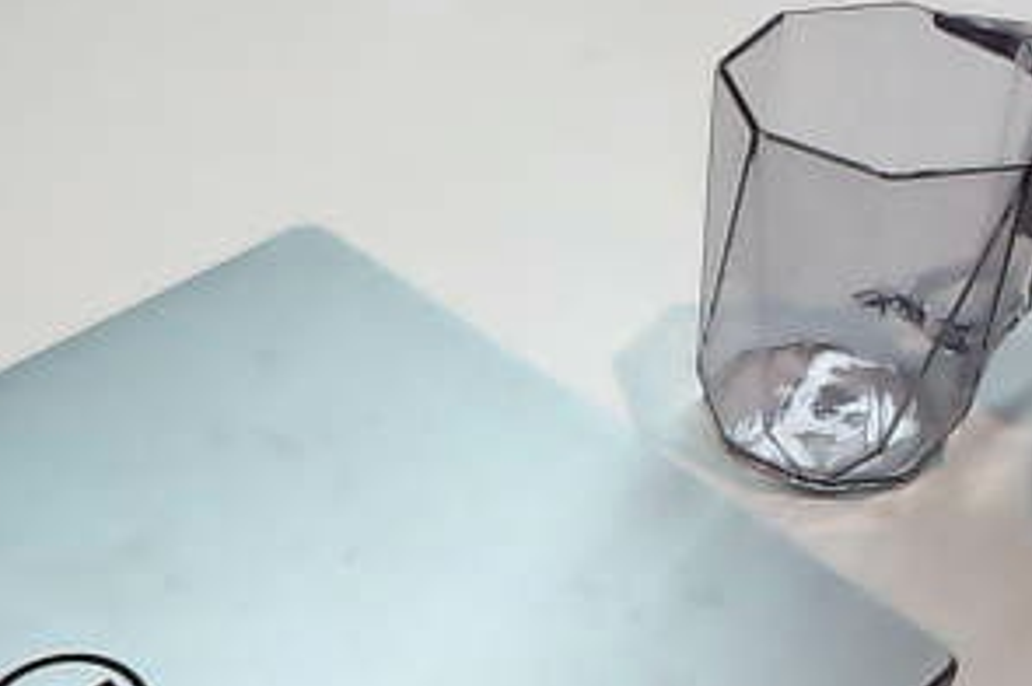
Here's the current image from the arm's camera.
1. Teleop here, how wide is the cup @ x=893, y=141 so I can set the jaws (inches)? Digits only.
3
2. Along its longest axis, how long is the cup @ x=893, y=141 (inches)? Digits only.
5
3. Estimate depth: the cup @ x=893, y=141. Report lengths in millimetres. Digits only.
407
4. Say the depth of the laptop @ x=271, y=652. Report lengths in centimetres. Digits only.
35
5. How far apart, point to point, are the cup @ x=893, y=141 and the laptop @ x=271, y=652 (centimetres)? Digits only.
21
